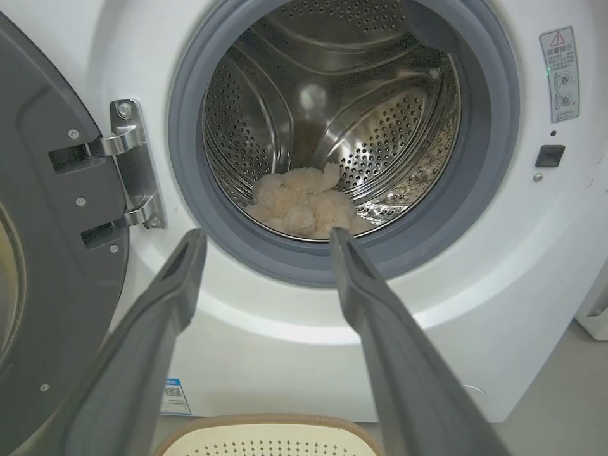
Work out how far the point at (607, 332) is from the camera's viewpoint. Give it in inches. 27.0
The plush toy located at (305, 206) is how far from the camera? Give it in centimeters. 53.1
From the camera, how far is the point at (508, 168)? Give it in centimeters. 32.8
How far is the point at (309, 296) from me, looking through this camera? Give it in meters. 0.408
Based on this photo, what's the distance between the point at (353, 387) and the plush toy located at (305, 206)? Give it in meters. 0.289
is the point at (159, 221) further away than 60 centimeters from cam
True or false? False.
